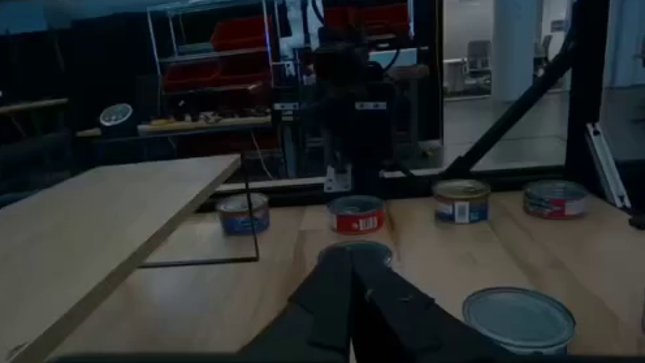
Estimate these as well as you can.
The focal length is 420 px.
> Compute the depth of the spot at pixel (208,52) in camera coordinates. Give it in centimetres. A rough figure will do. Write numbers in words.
Three hundred seventy centimetres
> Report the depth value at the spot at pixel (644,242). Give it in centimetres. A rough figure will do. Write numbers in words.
Fifty-one centimetres
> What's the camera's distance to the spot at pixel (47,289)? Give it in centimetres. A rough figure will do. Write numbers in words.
Twenty-one centimetres
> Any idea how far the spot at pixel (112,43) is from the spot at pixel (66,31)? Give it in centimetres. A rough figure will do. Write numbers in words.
Forty-one centimetres
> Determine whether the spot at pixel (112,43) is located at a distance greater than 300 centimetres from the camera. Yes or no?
Yes
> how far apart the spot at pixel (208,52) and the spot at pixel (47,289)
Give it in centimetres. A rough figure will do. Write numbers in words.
Three hundred seventy-eight centimetres
